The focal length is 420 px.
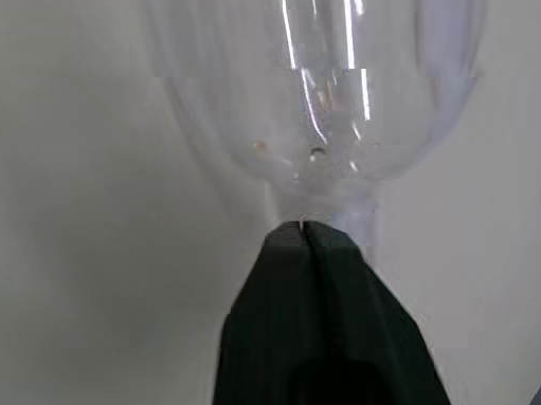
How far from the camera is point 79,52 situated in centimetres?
8.9

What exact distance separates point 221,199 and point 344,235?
4.3cm

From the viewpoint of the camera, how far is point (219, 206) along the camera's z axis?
0.377ft

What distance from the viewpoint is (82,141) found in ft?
0.303

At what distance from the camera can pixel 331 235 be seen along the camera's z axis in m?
0.082

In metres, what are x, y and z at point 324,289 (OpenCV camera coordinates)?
(0.009, 0.014, 0.069)

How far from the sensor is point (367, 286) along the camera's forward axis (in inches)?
2.70

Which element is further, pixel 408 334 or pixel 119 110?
pixel 119 110

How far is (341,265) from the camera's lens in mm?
71

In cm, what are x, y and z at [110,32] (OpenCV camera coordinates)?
(-3.6, -3.8, 9.2)

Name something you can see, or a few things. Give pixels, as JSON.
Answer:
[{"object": "wine glass", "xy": [312, 69]}]

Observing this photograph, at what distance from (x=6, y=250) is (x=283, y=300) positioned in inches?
2.45

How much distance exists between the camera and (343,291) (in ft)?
0.218

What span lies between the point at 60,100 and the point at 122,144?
0.054ft

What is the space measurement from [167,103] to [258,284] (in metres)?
0.056

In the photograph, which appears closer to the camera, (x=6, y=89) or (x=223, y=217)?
(x=6, y=89)

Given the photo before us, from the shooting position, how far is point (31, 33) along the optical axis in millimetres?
82

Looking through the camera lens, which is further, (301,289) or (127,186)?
(127,186)
